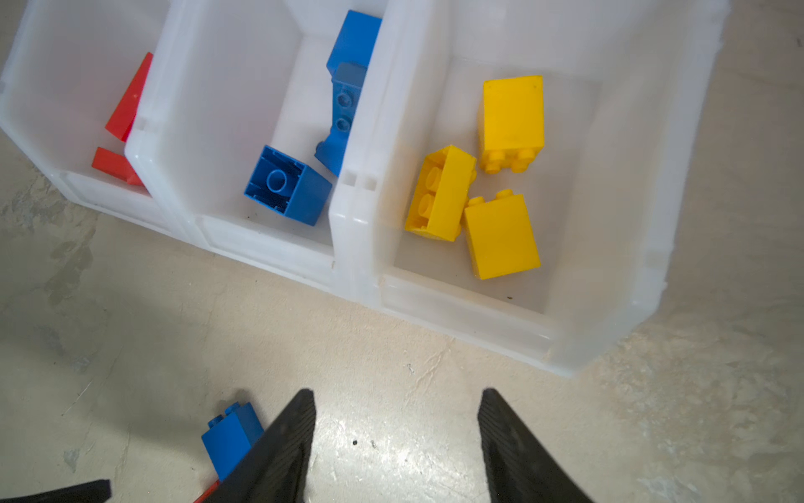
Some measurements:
To move the view from the blue brick at x=356, y=40 over to the blue lego at x=235, y=432, should the camera pan left or right? Answer: left
If a horizontal line swept down the image from its top edge, which would it touch first, the blue lego at x=235, y=432 or the yellow lego at x=512, y=105? Answer: the yellow lego
With the gripper at the image centre, which of its sides is more likely to bump the blue lego at x=235, y=432, right or left? Answer: left
